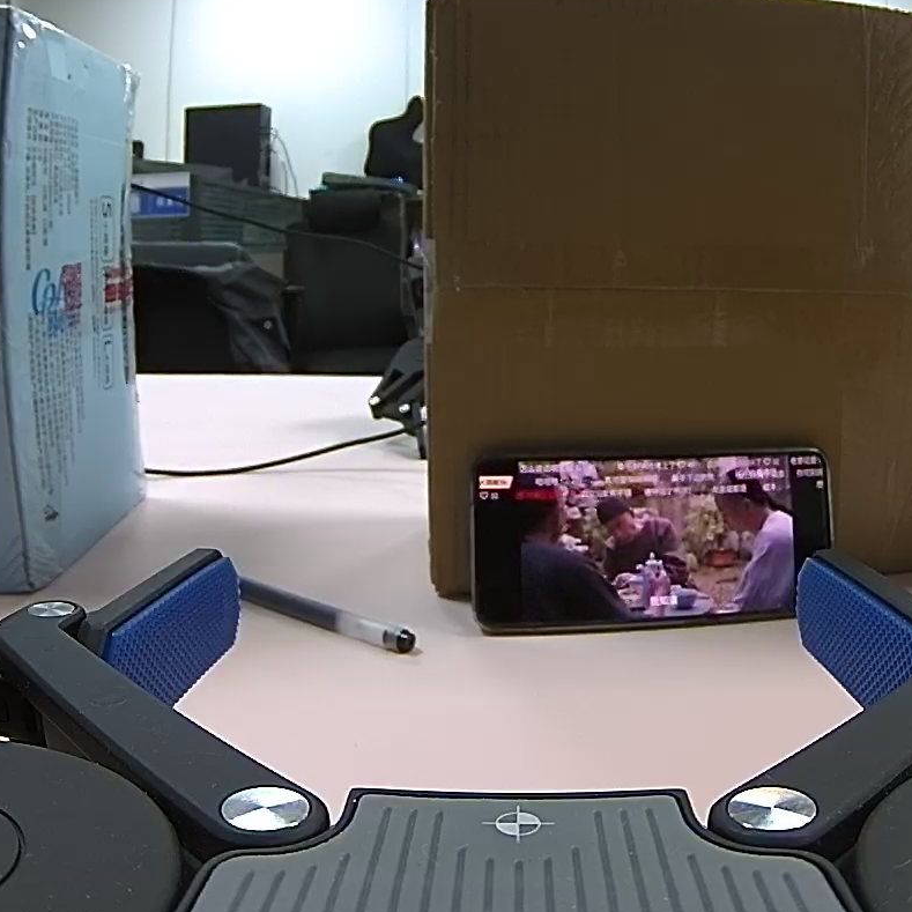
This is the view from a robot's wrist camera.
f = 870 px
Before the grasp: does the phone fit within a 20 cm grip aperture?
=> Yes
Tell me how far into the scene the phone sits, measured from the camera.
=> 36.9 cm
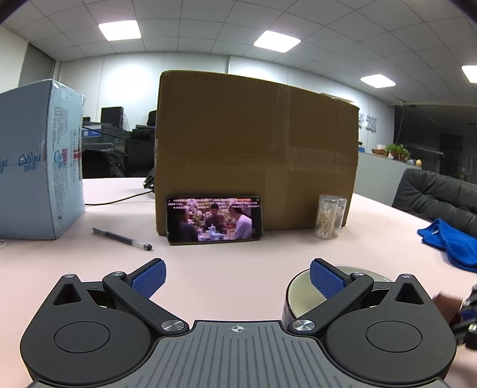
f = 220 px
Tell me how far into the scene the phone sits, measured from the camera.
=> 35.9 cm
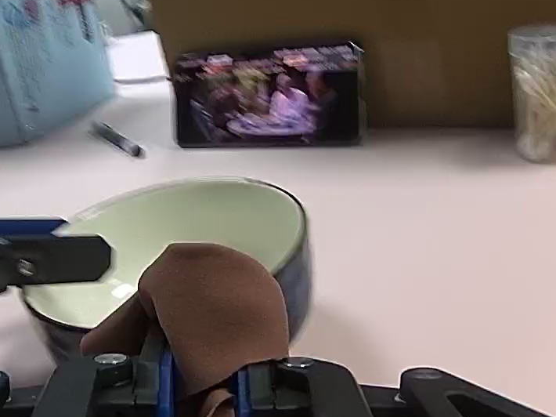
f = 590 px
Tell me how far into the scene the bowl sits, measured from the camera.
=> 24.6 cm
